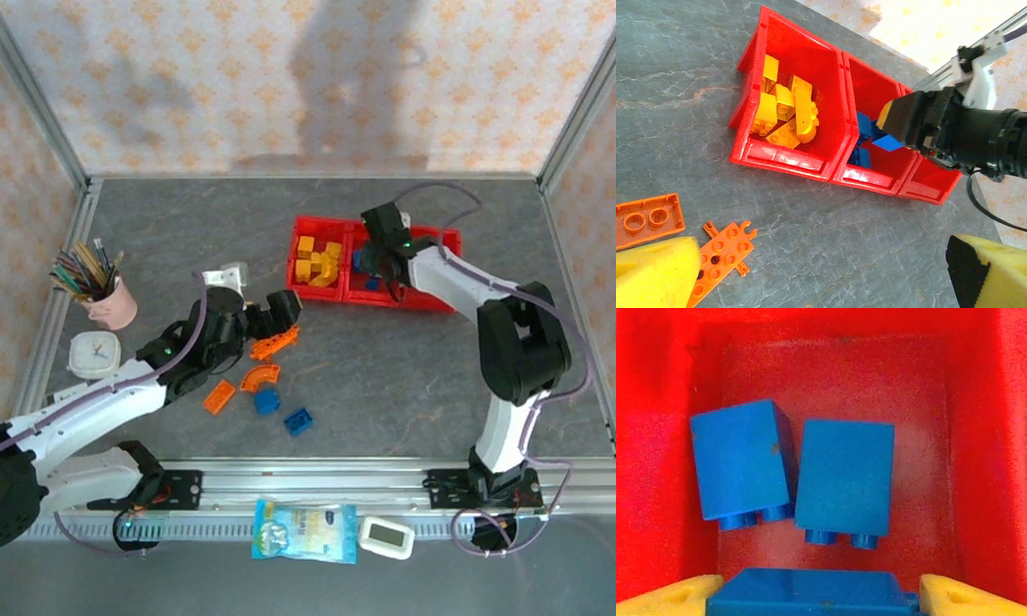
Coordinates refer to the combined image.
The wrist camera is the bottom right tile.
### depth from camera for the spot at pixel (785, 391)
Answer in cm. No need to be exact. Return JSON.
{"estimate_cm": 18}

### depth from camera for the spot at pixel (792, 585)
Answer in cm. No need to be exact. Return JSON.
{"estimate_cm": 9}

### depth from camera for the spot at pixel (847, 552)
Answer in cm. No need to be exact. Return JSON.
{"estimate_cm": 17}

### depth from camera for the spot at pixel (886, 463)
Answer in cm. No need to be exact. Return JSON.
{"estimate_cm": 14}

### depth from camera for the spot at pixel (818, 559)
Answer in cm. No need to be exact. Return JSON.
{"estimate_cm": 18}

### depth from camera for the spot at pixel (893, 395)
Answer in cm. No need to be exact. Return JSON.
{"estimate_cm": 18}

